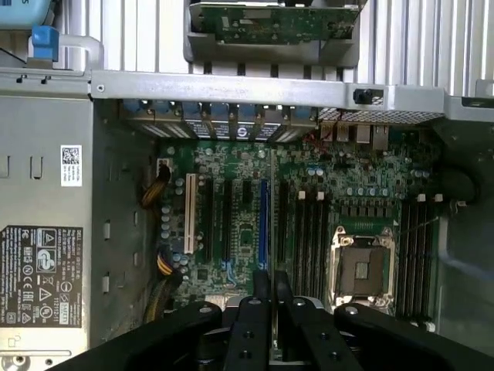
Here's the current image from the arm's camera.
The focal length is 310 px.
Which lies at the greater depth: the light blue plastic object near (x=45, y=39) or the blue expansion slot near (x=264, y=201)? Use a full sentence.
Measured from the camera, the farther of the light blue plastic object near (x=45, y=39) and the blue expansion slot near (x=264, y=201) is the blue expansion slot.

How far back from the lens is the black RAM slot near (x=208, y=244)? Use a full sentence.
The black RAM slot near (x=208, y=244) appears at a camera distance of 33.5 cm.

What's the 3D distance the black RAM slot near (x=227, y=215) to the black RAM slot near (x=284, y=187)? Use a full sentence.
The real-world distance between the black RAM slot near (x=227, y=215) and the black RAM slot near (x=284, y=187) is approximately 7.0 cm.

